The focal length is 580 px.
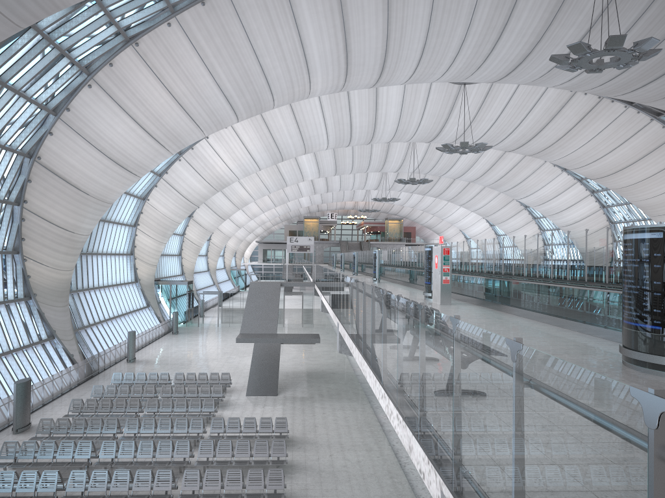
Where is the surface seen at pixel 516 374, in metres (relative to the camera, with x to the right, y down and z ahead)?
(0.79, 0.54, 2.48)

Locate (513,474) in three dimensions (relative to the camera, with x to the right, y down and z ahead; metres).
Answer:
(0.79, 0.98, 2.50)

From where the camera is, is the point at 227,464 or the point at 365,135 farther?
the point at 365,135

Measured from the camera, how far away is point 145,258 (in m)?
46.9

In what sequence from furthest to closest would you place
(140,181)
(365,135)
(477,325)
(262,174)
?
(262,174) → (365,135) → (140,181) → (477,325)

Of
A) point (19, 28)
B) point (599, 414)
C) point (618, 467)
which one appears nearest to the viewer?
point (618, 467)

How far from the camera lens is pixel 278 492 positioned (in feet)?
51.2

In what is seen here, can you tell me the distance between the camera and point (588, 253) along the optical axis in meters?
14.2

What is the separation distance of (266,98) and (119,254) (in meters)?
19.2

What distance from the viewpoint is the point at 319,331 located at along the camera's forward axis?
50.0m

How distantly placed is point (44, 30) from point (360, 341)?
1735 cm

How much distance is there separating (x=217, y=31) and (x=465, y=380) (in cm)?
2436

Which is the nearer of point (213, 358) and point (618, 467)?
point (618, 467)

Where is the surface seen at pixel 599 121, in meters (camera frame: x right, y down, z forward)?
(20.71, -9.91, 44.73)

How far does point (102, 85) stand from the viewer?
24.7 meters

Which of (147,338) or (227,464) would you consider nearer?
(227,464)

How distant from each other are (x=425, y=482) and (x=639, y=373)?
4.40m

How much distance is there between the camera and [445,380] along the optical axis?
365 cm

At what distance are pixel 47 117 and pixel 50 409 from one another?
12319 millimetres

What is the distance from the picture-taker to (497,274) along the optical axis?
19903 mm

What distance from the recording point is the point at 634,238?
24.7ft

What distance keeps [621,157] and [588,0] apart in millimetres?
24870

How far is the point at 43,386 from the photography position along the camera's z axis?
80.3 ft
